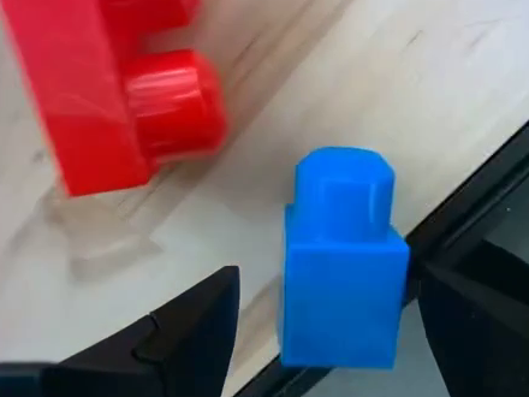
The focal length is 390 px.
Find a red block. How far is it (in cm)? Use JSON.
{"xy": [103, 89], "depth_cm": 8.2}
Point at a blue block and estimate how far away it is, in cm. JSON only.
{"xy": [345, 274], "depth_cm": 9.8}
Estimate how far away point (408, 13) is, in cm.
10.8
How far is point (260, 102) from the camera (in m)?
0.115
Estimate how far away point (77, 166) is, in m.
0.087
